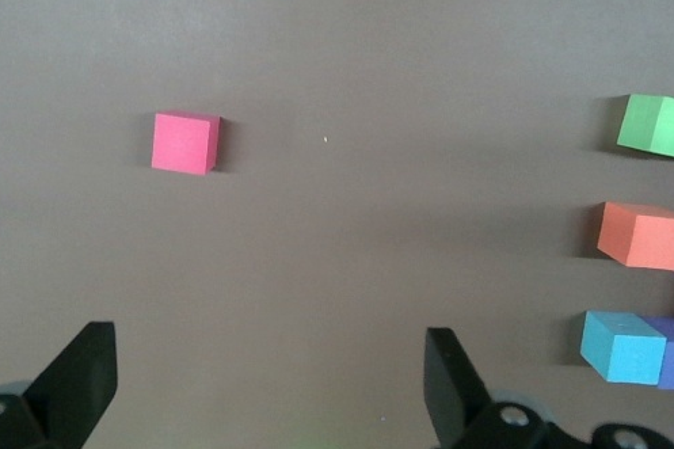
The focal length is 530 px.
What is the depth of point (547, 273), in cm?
63.8
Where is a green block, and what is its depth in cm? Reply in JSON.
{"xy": [671, 126], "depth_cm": 54.5}
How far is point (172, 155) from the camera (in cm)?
56.5
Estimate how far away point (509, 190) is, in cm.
62.1
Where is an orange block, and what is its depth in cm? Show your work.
Pixel: (642, 235)
Opposite edges: (641, 266), (648, 207)
Size in pixels = sqrt((648 - 641)**2 + (266 - 207)**2) = 59 px
Actual size ~ 6.6 cm
Distance = focal length * actual size / size in pixels = 530 * 6.6 / 59 = 59.3 cm
